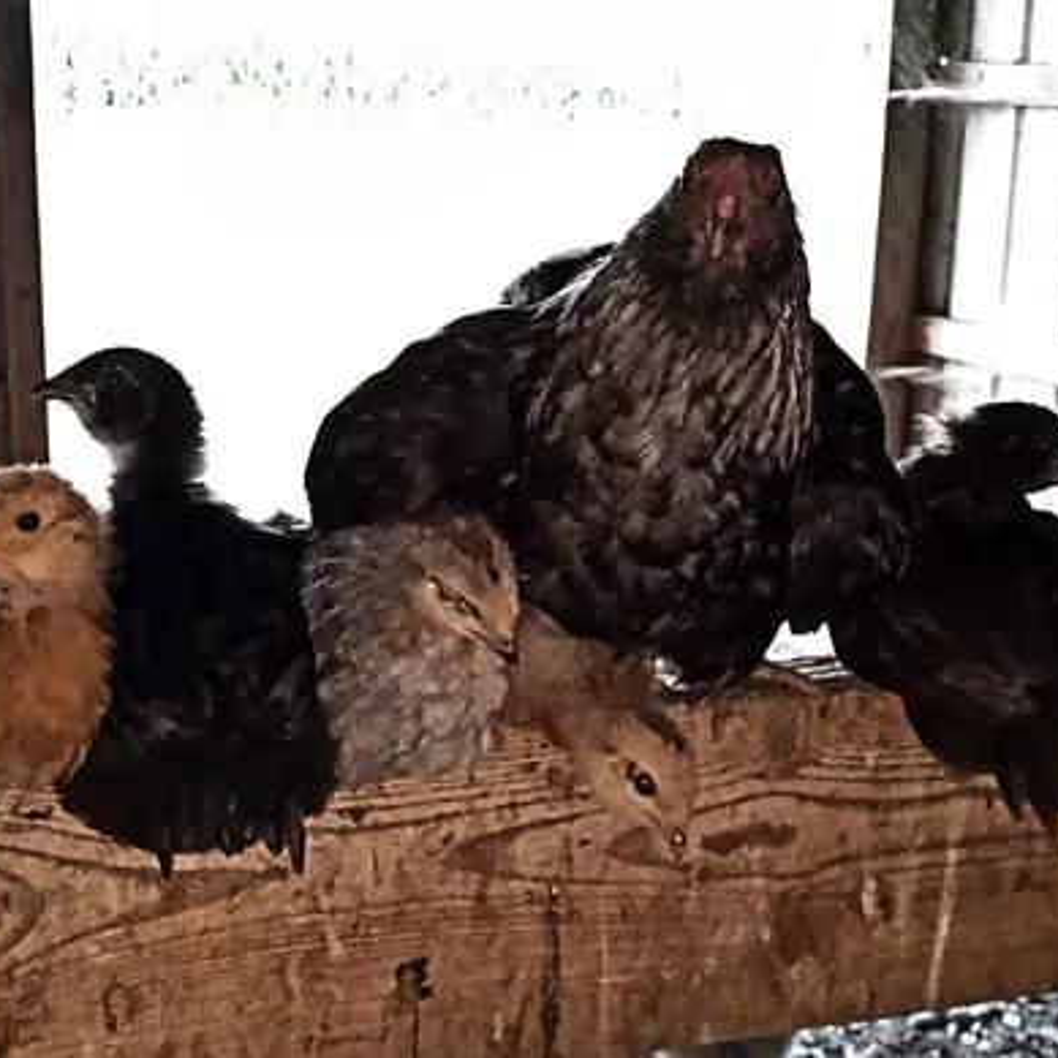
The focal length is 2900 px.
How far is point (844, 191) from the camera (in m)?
6.07
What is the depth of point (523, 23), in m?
5.41
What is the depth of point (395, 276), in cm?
550.2
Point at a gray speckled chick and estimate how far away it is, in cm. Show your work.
Pixel: (412, 643)
Opposite edges: (403, 776), (422, 512)
Span in the image = sqrt((422 - 403)^2 + (776 - 512)^2) = 265 px
Physical span ≈ 16.1 cm
Distance = focal length * physical span / span in the image = 2900 * 16.1 / 265 = 176.2 cm
